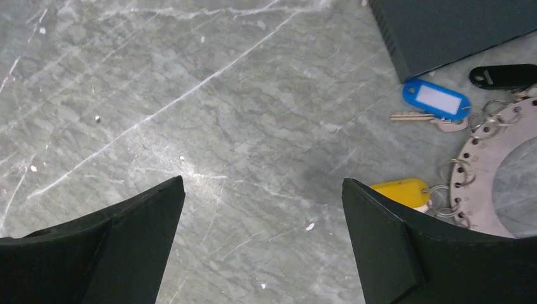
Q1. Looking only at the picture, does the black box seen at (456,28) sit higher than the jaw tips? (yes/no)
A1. Yes.

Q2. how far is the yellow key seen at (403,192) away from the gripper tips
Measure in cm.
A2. My estimate: 12.2 centimeters.

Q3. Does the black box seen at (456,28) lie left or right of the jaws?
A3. Right!

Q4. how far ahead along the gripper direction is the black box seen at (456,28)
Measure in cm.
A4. I'd say 9.8 centimeters.

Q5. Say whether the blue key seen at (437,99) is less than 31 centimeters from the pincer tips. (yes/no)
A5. Yes

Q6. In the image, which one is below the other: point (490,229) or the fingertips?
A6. Point (490,229) appears below the fingertips in the image.

